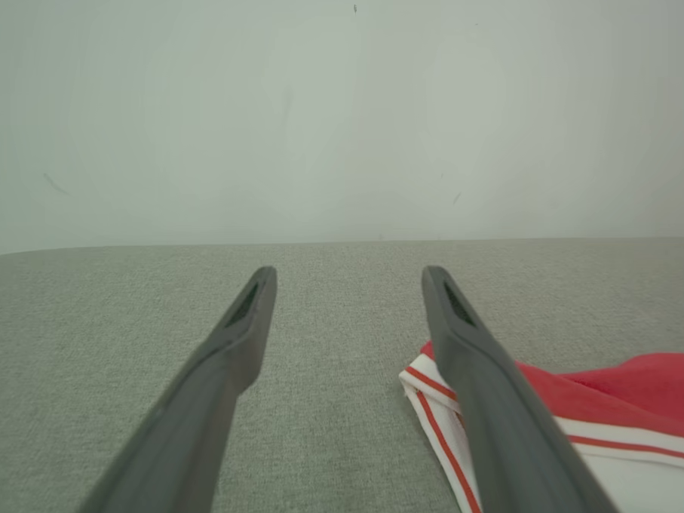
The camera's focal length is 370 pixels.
I'm checking: the spot at pixel 610,395 further than 20 in from the camera? Return a boolean.
False

Give me the depth of the spot at pixel 65,139.
Approximately 17.3 in.

Compare the depth of the spot at pixel 239,127 and the spot at pixel 469,499. Which is farther?
That would be the spot at pixel 239,127.

Relative to the camera, is the spot at pixel 579,144 farther off than the spot at pixel 530,30? Return a boolean.
True

